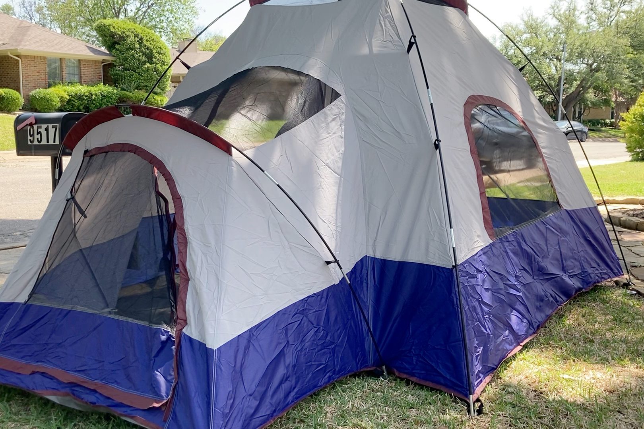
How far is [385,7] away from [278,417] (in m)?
2.50

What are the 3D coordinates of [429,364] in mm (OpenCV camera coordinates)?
(589, 825, 3180)

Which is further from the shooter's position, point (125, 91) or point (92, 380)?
point (125, 91)

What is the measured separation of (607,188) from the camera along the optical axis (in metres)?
9.81

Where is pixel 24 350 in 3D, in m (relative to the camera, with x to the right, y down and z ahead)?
(-1.58, 0.72, 3.08)

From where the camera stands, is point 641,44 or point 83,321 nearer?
point 83,321

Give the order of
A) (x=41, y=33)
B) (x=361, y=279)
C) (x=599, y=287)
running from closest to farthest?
(x=361, y=279), (x=599, y=287), (x=41, y=33)

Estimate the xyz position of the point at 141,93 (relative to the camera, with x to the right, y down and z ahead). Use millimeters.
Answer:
(-7535, -5048, 24125)

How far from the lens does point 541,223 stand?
13.3 feet

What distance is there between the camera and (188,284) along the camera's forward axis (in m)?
2.77

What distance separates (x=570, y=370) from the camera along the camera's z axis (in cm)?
343

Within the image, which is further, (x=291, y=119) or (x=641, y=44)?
(x=641, y=44)

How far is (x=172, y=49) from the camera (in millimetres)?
35031

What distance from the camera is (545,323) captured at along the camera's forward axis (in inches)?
157

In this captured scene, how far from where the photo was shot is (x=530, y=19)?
35188 mm

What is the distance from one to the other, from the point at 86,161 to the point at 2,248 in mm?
3392

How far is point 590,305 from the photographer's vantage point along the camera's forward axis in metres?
4.40

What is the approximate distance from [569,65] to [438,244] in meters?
35.4

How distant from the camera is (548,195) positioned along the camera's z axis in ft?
14.1

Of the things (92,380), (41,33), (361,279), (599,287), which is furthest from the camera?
(41,33)

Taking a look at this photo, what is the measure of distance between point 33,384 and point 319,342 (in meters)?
1.47

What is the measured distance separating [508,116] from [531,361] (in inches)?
66.4

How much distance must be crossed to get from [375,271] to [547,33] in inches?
1425
